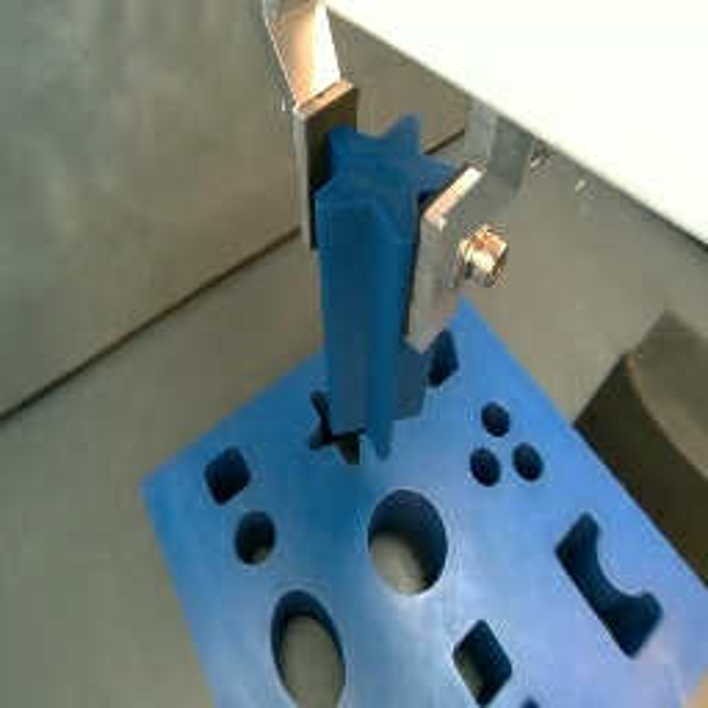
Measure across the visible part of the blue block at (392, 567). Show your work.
True size ≈ 24.0 cm
Edges: (194, 636), (620, 489)
Apparent size = √((620 − 194)² + (636 − 489)²) = 451 px
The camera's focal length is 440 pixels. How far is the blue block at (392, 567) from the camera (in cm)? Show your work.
Distance = focal length × true size / apparent size = 440 × 24.0 / 451 = 23.4 cm
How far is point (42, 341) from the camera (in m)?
0.313
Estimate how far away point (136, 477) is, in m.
0.295
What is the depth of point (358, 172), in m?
0.129
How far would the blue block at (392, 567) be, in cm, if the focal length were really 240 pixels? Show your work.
Distance = focal length × true size / apparent size = 240 × 24.0 / 451 = 12.8 cm
